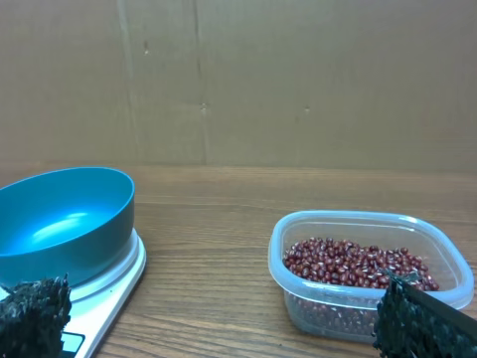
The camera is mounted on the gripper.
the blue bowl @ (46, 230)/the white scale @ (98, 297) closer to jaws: the white scale
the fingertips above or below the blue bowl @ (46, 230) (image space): below
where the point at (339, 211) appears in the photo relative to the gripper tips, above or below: above
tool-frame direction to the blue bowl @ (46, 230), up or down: down
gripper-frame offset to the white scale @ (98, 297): left by 5.0 inches, then down by 6.5 inches, then forward by 6.4 inches
